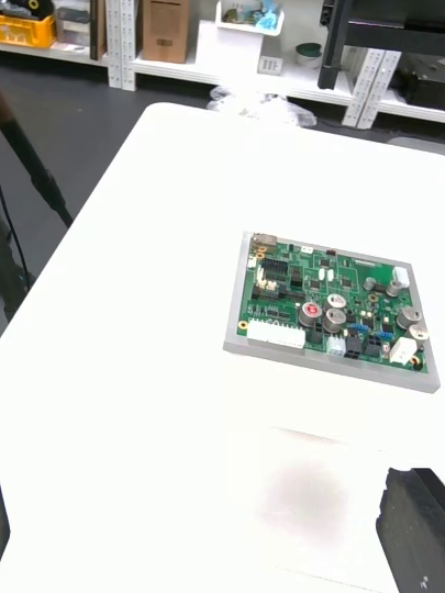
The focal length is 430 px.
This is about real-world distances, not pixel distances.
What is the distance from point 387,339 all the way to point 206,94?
2.517 meters

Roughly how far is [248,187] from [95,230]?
1.013 feet

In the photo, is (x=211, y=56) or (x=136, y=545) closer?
(x=136, y=545)

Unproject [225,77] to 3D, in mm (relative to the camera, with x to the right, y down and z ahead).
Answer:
(18, -1239, 2406)

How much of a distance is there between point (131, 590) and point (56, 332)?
304 mm

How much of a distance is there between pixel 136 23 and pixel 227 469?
2562 millimetres

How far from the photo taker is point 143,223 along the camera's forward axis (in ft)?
2.336

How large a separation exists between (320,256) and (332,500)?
0.857 feet

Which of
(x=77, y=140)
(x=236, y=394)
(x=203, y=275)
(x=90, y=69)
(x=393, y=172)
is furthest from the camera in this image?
(x=90, y=69)

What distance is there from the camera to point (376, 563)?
42.2 centimetres

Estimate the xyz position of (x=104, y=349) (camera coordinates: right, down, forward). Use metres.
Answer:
(-0.149, 0.067, 0.540)

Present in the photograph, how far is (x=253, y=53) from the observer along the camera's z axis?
230.1 cm

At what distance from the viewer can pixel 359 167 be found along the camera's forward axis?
93.6 cm

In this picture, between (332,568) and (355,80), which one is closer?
(332,568)

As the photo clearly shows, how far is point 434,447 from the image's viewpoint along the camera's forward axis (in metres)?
0.513

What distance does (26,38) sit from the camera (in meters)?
2.370

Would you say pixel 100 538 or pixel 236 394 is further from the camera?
pixel 236 394

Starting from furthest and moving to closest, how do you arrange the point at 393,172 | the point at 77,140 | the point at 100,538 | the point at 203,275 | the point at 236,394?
the point at 77,140, the point at 393,172, the point at 203,275, the point at 236,394, the point at 100,538

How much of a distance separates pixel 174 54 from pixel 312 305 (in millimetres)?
2430

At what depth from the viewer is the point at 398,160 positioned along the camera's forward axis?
3.220ft

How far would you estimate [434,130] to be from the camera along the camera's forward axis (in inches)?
95.15

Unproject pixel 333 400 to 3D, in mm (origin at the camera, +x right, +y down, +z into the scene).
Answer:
(133, 125, 527)

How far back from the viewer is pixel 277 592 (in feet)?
1.294
